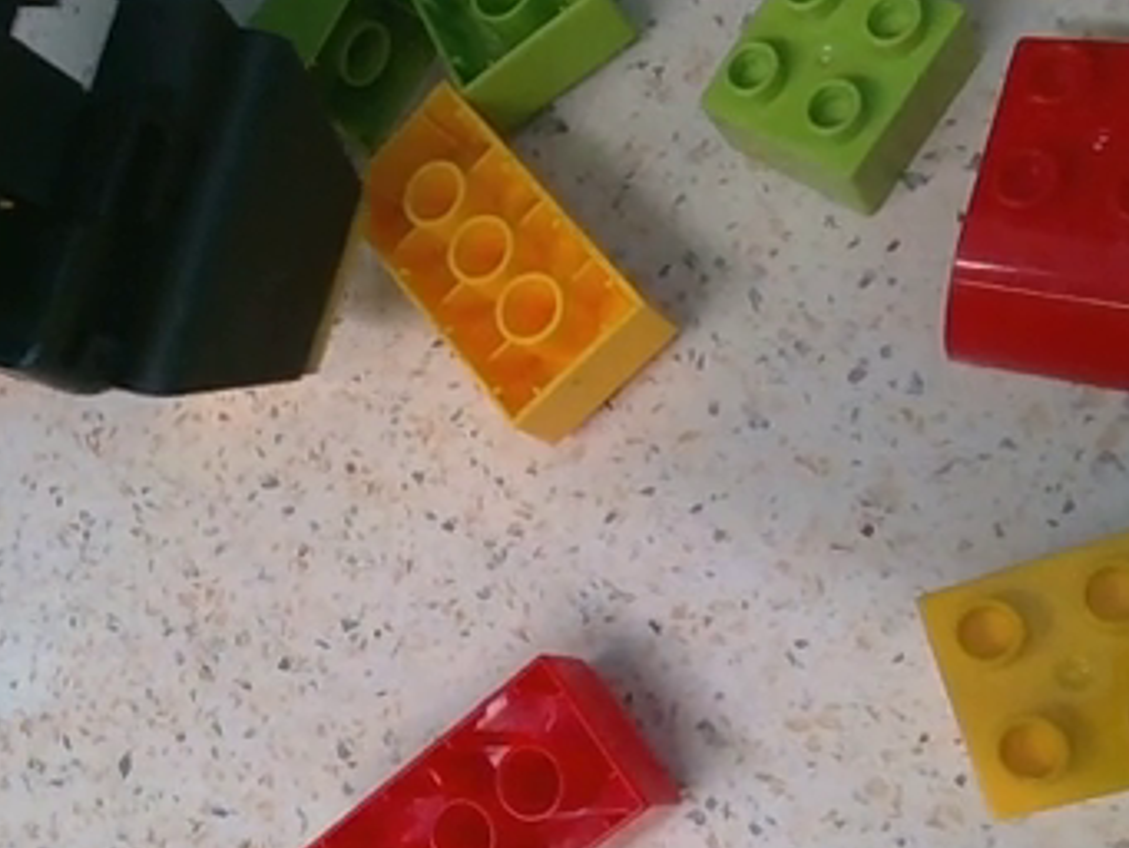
| est. length of the orange-yellow brick near (481, 250) (cm) | 7 |
| the orange-yellow brick near (481, 250) grip opening (cm) | 3 |
| the small green brick near (835, 84) / the orange-yellow brick near (481, 250) distance (cm) | 7 |
